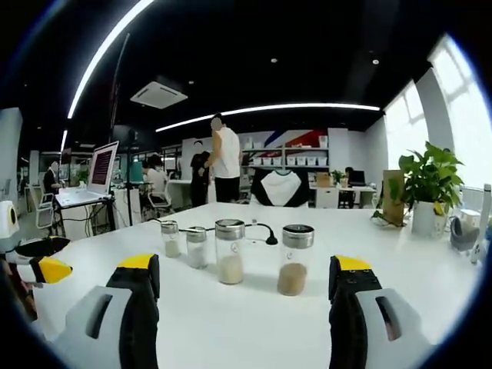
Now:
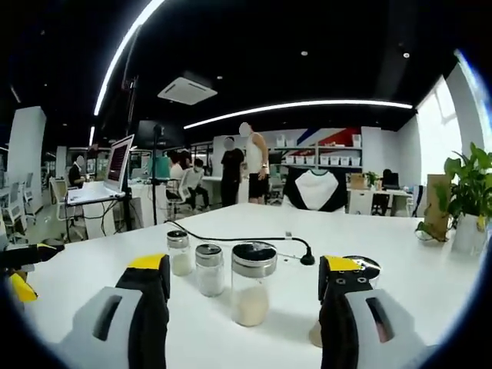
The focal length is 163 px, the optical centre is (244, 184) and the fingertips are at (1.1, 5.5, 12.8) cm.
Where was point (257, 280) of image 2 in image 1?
[235, 251]
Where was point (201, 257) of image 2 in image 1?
[190, 236]
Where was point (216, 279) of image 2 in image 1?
[202, 254]
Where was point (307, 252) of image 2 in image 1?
[270, 235]
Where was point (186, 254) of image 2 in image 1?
[175, 241]
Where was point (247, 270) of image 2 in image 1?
[226, 243]
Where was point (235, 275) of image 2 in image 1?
[218, 246]
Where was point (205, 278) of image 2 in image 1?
[194, 253]
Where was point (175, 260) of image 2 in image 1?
[167, 246]
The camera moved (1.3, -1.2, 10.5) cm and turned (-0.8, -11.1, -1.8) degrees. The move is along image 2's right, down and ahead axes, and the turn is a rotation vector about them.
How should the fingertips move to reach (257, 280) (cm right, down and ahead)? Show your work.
Same point in image 1: (235, 251)
Lens distortion: too large to triangulate
Depth ~ 15.5 cm
Right of the camera ~ 1.5 cm
Down from the camera ~ 10.6 cm
Offset = (right, down, depth) - fingertips = (1.5, 10.6, 15.5) - (1.1, 5.5, 12.8) = (0.4, 5.1, 2.7) cm
Would closing now pinch that exact spot? no
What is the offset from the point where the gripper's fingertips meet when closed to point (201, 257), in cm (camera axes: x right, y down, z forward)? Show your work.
Same point in image 1: (190, 236)
Lens distortion: too large to triangulate
Depth ~ 22.7 cm
Right of the camera ~ -6.7 cm
Down from the camera ~ 11.4 cm
Offset = (right, down, depth) - fingertips = (-6.7, 11.4, 22.7) - (1.1, 5.5, 12.8) = (-7.8, 5.9, 9.9) cm
Would closing now pinch that exact spot? no
